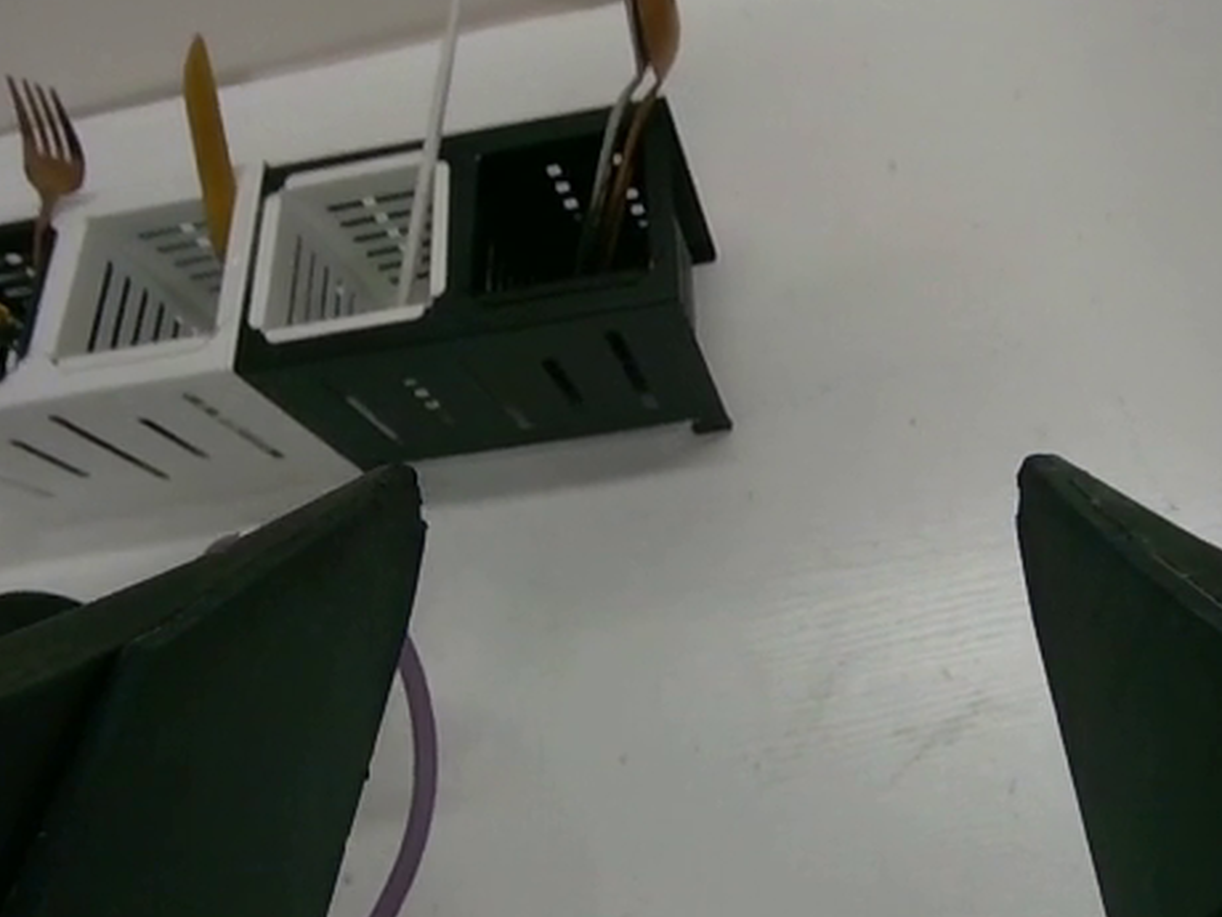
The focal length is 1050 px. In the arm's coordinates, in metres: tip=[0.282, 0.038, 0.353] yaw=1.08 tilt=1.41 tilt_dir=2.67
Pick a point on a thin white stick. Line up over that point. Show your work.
Thin white stick: pixel (450, 41)
Where the gripper would land: (870, 796)
Error right in the image ≈ -0.144 m
Error up in the image ≈ 0.270 m
Image right, in the arm's axes = (cos(yaw), sin(yaw)) = (cos(1.08), sin(1.08)) = (0.471, 0.882)
Image up, in the arm's axes = (-sin(yaw), cos(yaw)) = (-0.882, 0.471)
Move = error right × image right + error up × image up = -0.144 × (0.471, 0.882) + 0.270 × (-0.882, 0.471) = (-0.306, 0.000) m
Goal = tip + move = (0.282, 0.038) + (-0.306, 0.000) = (-0.024, 0.038) m
Length of the move = √((-0.306)² + 0.000²) = 0.306 m
Lined up to begin with (within 0.02 m)? 0.306 ≥ 0.02, so no
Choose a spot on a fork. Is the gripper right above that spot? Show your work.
Fork: pixel (54, 166)
Where the gripper would land: (870, 796)
Error right in the image ≈ -0.336 m
Error up in the image ≈ 0.248 m
Image right, in the arm's axes = (cos(yaw), sin(yaw)) = (cos(1.08), sin(1.08)) = (0.471, 0.882)
Image up, in the arm's axes = (-sin(yaw), cos(yaw)) = (-0.882, 0.471)
Move = error right × image right + error up × image up = -0.336 × (0.471, 0.882) + 0.248 × (-0.882, 0.471) = (-0.377, -0.180) m
Goal = tip + move = (0.282, 0.038) + (-0.377, -0.180) = (-0.095, -0.142) m
Length of the move = √((-0.377)² + (-0.180)²) = 0.418 m
Lined up (within 0.02 m)? 0.418 ≥ 0.02, so no
